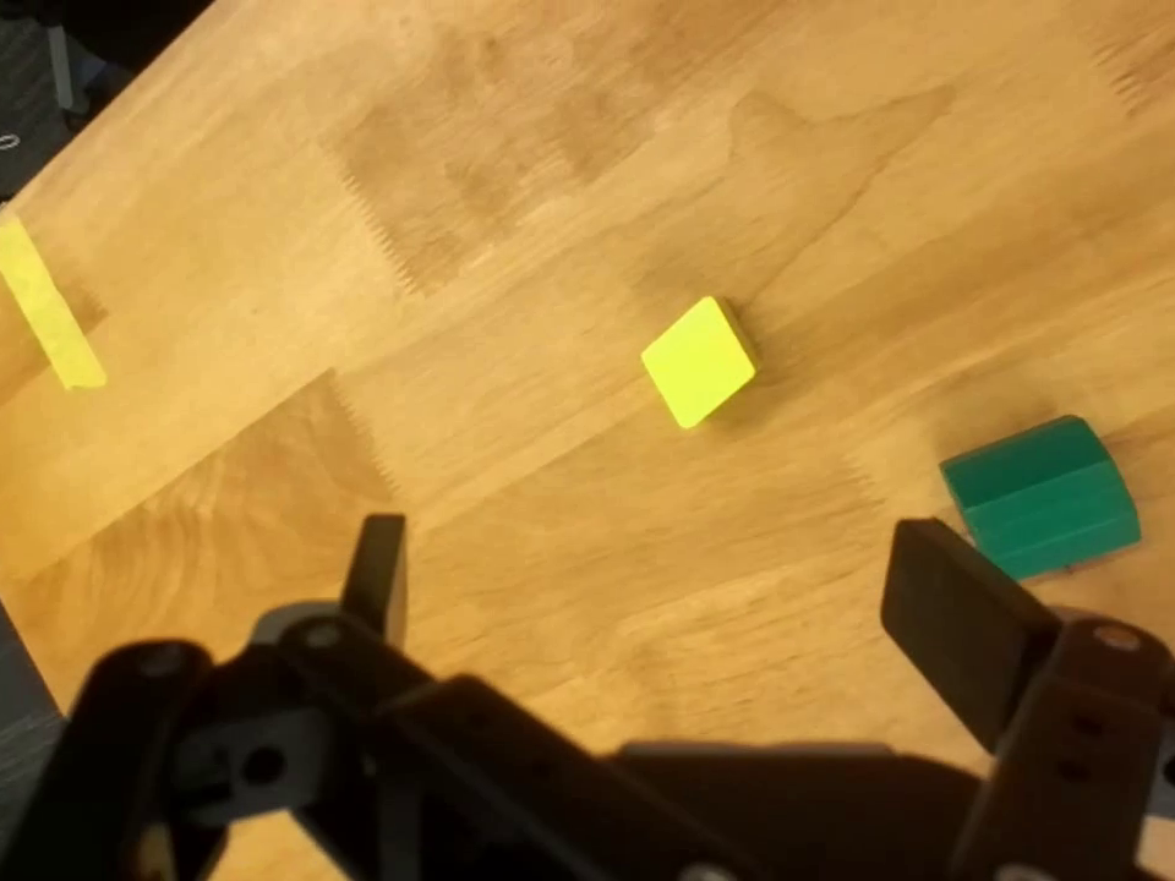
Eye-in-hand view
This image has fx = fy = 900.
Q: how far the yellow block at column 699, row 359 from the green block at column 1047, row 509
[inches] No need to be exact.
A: 4 in
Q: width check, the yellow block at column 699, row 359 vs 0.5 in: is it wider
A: Yep
